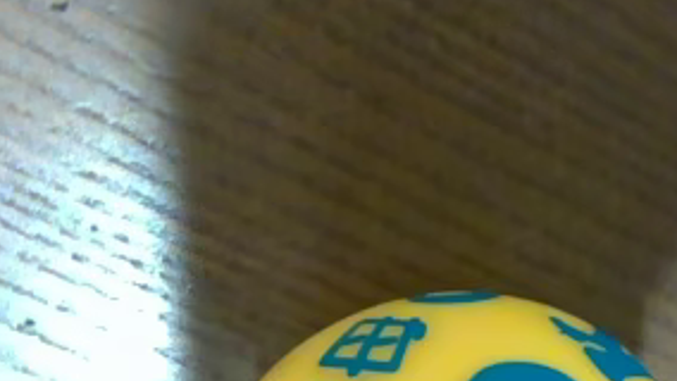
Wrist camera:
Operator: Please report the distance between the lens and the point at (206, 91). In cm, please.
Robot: 10.7 cm
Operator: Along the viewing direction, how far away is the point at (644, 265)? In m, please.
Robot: 0.113 m
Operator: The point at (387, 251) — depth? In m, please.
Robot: 0.112 m
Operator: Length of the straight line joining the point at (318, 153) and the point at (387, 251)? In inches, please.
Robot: 0.7 in
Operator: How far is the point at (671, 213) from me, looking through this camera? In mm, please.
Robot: 111 mm
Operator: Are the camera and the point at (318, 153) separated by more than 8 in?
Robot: no
